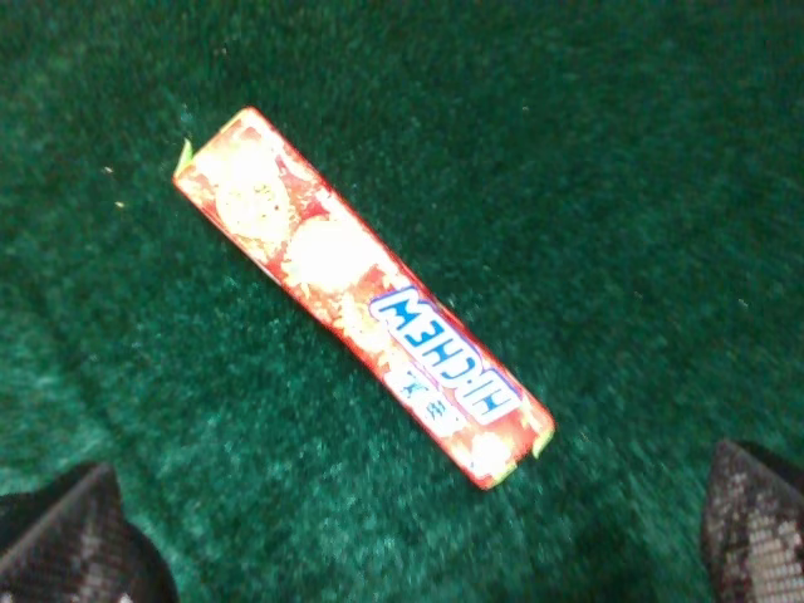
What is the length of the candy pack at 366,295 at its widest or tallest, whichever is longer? Around 12.5 cm.
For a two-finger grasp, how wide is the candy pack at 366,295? Around 2.7 cm.
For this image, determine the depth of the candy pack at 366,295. Around 21.0 cm.
